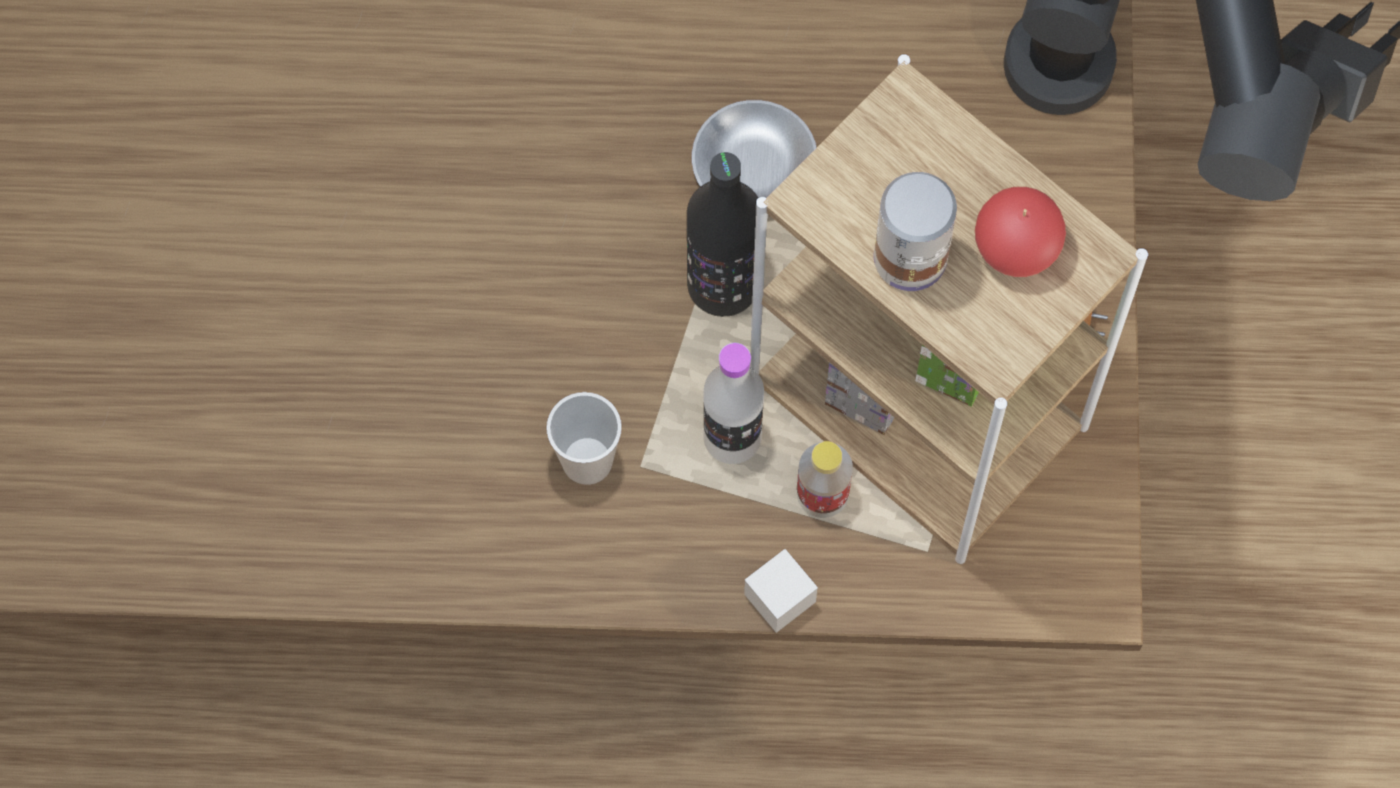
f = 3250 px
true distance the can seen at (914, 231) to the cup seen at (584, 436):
0.7 metres
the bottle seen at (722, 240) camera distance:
3.2 metres
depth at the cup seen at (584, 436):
3.3 metres
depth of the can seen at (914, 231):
2.8 metres
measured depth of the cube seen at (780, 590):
3.2 metres
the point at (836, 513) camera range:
3.3 metres
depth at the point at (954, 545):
3.3 metres
